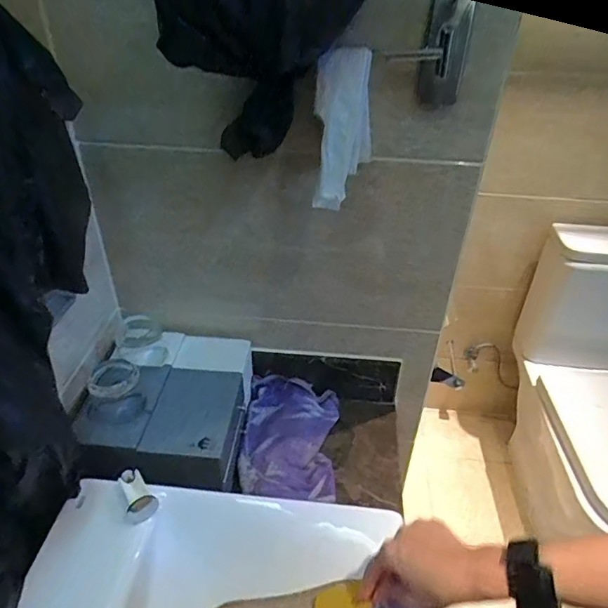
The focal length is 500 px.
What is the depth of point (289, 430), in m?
0.84
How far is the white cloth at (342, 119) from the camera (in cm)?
60.9
